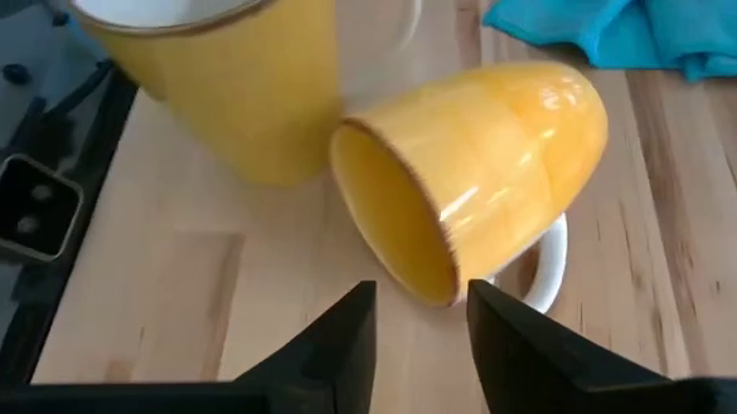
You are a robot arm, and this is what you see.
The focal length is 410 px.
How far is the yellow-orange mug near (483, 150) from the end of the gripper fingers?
5.8 centimeters
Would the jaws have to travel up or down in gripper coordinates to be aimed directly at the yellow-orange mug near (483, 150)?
up
